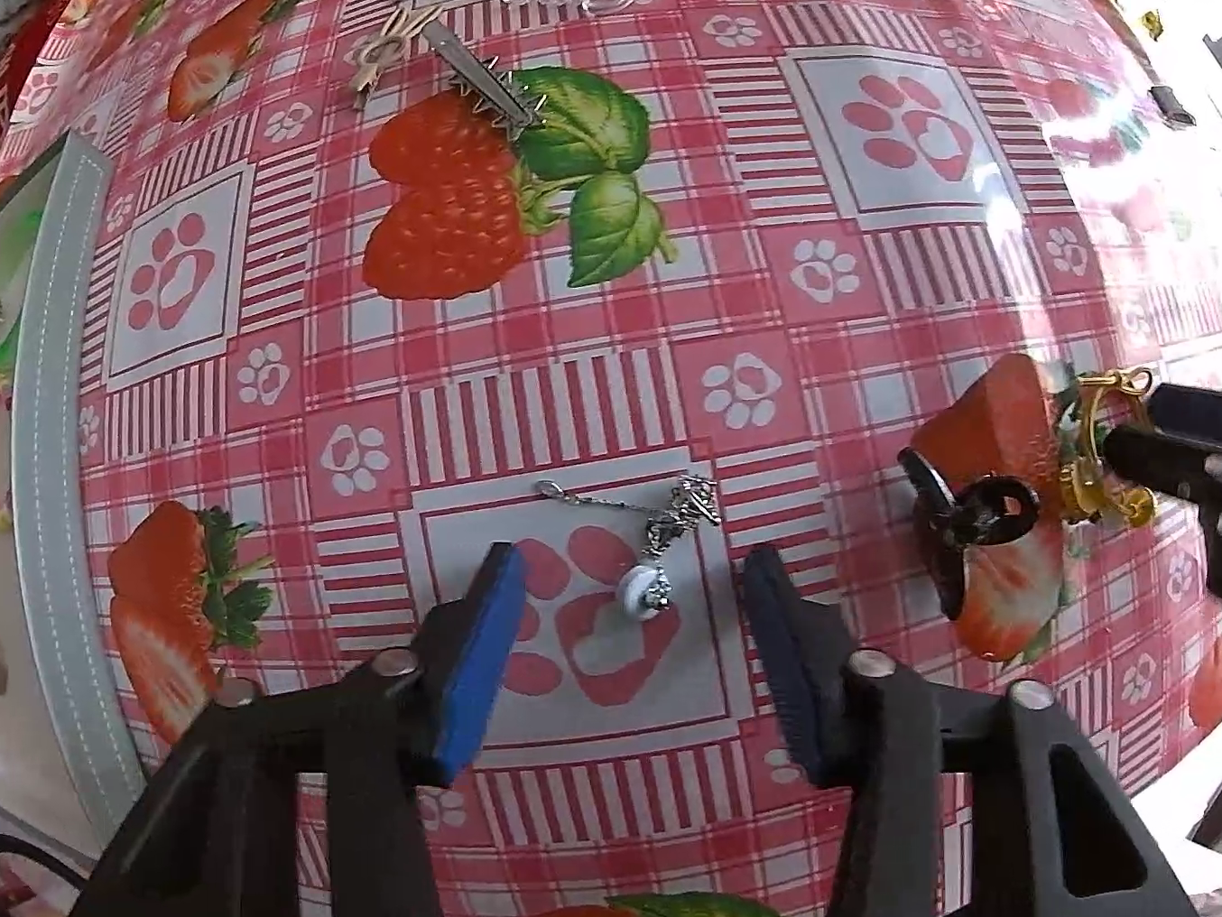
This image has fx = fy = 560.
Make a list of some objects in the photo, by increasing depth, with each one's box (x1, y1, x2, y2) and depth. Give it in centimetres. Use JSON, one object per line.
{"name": "black hair clip", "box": [898, 449, 1039, 621], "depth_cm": 10.9}
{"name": "silver hair clip", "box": [535, 475, 721, 620], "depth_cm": 11.9}
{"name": "silver hair clip", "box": [420, 21, 547, 140], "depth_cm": 14.0}

